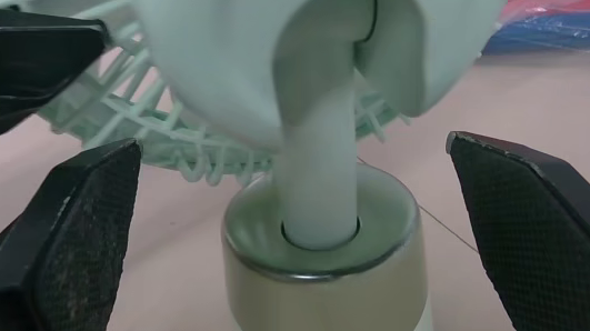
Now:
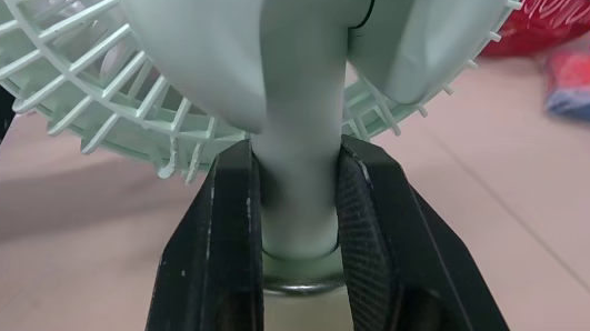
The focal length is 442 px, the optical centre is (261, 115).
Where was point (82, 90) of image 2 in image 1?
moved
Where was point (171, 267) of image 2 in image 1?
on the gripper
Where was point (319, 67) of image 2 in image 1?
moved
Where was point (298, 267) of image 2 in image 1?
moved
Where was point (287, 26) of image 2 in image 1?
moved
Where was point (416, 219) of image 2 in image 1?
on the gripper
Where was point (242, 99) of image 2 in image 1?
moved
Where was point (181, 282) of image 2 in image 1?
on the gripper
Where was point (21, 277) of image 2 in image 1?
out of view
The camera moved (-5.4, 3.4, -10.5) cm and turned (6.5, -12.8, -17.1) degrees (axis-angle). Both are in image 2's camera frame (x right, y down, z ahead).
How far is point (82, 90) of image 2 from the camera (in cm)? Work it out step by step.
Match in image 1: it moved, so can't triangulate
Depth by eye ~ 8.5 cm
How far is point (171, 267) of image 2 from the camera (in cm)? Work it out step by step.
Match in image 1: it moves with the camera, so can't triangulate
Depth by eye ~ 6.2 cm
